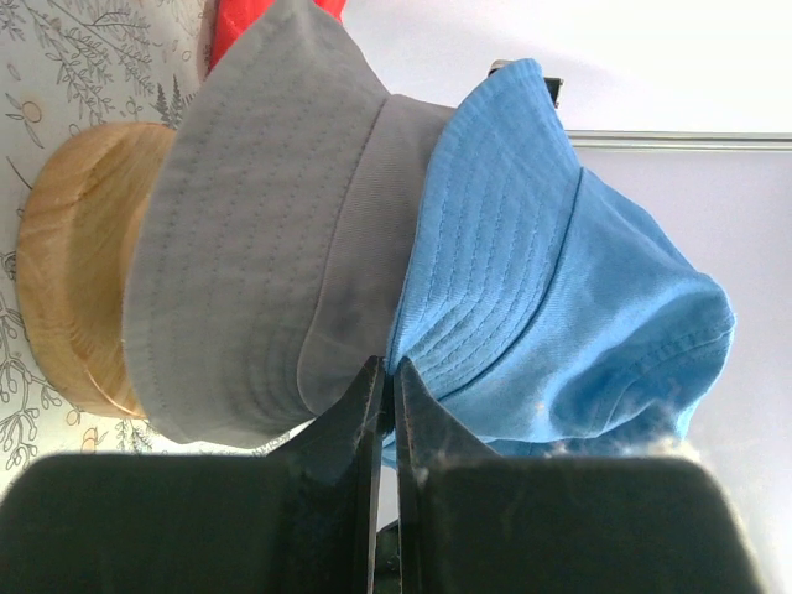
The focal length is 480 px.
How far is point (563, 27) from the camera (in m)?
0.69
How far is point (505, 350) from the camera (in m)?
0.17
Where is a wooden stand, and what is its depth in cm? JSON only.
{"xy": [87, 204], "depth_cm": 19.4}
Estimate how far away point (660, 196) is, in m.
1.02
